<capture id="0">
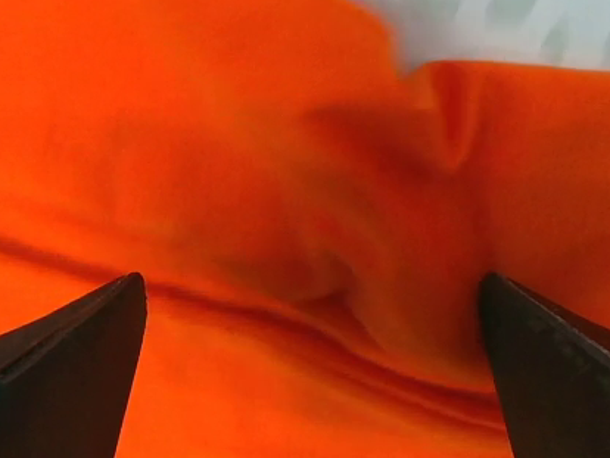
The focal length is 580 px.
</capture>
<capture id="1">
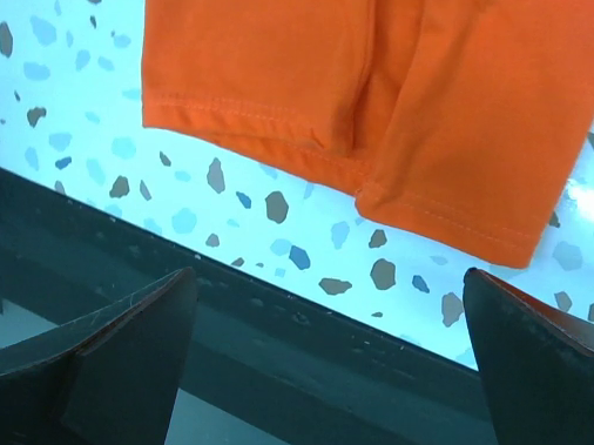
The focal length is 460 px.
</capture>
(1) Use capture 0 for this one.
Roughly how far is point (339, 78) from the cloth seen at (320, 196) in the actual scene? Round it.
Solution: My estimate is 0.03 m.
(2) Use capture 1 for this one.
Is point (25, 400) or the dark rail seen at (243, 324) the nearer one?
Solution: Point (25, 400), it seems.
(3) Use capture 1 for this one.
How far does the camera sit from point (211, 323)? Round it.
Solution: About 0.31 m.
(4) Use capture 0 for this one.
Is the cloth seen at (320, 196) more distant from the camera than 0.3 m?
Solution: no
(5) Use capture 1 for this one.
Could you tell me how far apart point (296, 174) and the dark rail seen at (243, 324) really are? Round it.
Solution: Just about 0.11 m.
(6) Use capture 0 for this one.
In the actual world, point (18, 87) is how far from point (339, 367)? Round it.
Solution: Roughly 0.12 m.
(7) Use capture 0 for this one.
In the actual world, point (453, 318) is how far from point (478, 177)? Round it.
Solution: approx 0.04 m
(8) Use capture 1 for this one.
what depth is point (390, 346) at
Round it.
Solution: Point (390, 346) sits about 0.26 m away.
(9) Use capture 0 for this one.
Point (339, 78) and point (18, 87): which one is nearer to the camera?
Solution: Point (339, 78), I think.
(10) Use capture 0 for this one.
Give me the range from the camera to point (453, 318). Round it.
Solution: That's 0.15 m.
